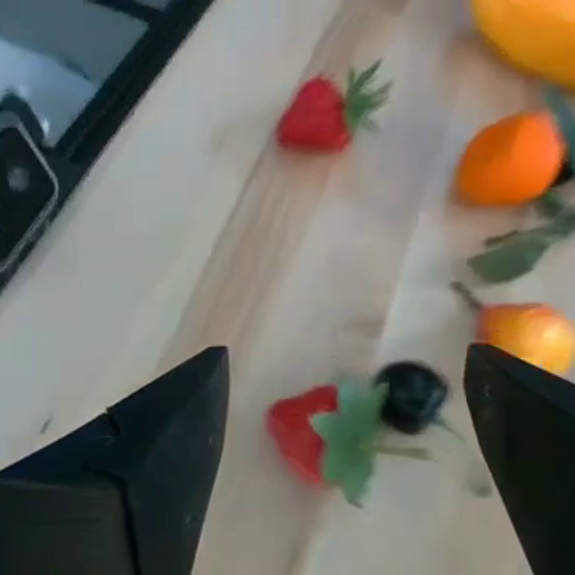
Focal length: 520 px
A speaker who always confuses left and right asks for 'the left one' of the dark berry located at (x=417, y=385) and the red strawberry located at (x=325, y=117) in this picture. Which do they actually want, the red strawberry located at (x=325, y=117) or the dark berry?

The dark berry

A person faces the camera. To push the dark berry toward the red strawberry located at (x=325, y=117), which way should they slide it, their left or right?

Right

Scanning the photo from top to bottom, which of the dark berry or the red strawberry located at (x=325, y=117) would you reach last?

The dark berry

